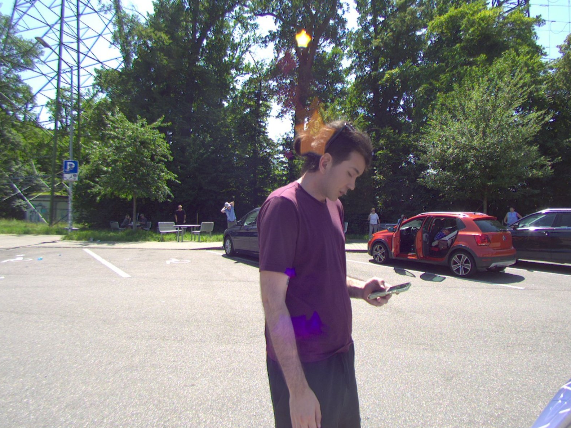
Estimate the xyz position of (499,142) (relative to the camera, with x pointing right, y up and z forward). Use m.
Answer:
(9.50, 3.07, 15.83)

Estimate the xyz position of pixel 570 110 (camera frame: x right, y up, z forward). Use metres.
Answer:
(16.30, 5.68, 20.29)

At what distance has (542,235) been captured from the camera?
942 cm

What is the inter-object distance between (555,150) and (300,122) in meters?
24.9

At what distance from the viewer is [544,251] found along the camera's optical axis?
370 inches

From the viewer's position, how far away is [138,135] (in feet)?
57.8

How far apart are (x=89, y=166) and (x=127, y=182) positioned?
47.0ft

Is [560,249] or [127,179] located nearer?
[560,249]

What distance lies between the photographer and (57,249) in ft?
42.7

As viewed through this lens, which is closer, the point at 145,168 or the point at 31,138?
the point at 145,168

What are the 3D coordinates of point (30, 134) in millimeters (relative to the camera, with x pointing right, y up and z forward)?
(-36797, 11127, 51681)

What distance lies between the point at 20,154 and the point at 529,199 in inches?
2569

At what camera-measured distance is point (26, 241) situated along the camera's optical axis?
51.2ft

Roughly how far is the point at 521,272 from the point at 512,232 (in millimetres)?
1059

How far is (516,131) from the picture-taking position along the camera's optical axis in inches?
612

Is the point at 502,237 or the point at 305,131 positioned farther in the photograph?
the point at 502,237

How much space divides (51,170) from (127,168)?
19944 millimetres

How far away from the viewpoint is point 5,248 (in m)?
13.3

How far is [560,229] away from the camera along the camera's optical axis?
29.9 feet

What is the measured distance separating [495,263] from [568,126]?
61.5 feet

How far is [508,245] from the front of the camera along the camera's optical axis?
8.22 meters

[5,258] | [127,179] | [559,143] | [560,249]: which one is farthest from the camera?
[559,143]

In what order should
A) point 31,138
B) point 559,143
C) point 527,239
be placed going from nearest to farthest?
point 527,239 → point 559,143 → point 31,138
